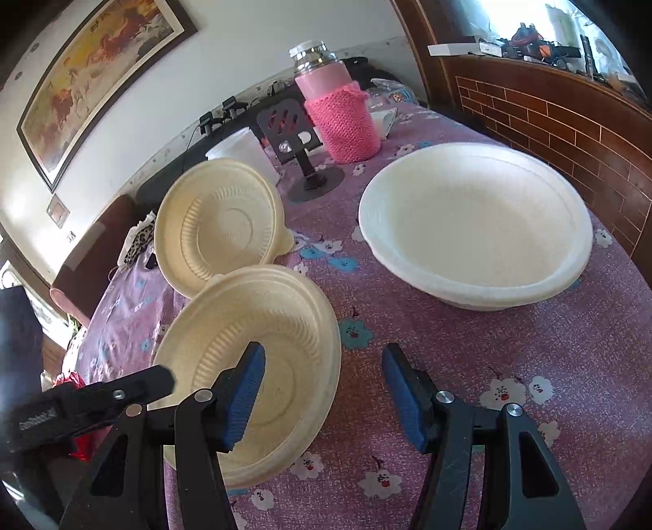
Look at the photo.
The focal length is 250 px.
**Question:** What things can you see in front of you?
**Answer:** I can see cream disposable plates or bowls, a pink bottle with a knitted-looking cover, a black stand, a flowered purple tablecloth, a framed painting and black gripper jaws with blue pads.

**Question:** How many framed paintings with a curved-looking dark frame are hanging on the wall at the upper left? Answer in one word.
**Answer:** One

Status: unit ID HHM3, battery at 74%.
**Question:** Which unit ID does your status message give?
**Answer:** The status message gives the unit ID as HHM3.

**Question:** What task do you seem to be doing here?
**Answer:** Handling disposable plates and bowls

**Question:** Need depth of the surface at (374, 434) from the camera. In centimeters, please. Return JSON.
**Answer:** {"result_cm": 11.6}

